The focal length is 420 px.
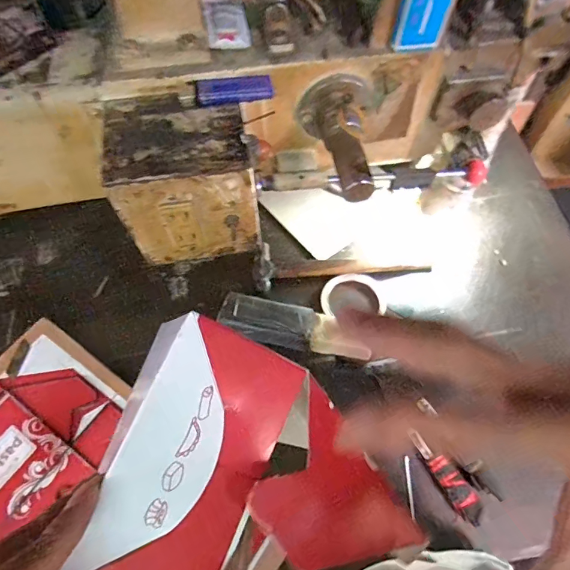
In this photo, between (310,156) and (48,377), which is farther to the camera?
(48,377)

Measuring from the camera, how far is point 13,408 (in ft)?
1.771

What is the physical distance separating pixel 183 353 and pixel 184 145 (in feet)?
0.735

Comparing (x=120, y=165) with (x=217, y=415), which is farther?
(x=120, y=165)

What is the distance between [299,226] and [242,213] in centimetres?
31.3

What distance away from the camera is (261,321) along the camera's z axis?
1.870 ft

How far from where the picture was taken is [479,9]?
15.94 inches

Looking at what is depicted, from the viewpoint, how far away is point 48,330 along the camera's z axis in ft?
1.945

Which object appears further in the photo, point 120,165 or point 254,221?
point 254,221

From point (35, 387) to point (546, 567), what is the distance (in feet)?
1.892

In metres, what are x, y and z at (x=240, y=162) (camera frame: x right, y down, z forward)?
(-0.036, -0.099, 0.343)

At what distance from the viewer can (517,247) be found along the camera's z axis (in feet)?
2.192

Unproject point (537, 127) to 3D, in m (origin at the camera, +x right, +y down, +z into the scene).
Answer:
(1.037, -0.647, 1.733)

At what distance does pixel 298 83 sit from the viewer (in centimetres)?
39.8

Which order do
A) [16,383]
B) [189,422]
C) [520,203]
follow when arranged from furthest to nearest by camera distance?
[520,203], [16,383], [189,422]

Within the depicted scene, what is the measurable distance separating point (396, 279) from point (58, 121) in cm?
47.7

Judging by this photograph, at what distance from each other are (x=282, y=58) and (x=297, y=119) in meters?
0.058

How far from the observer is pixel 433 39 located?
379 millimetres

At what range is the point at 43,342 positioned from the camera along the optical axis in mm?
579

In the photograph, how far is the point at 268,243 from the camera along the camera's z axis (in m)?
0.663

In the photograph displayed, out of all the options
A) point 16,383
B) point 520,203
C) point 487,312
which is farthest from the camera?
point 520,203

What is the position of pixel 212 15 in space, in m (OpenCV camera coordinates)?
(-0.068, -0.253, 0.398)

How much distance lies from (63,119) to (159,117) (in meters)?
0.097
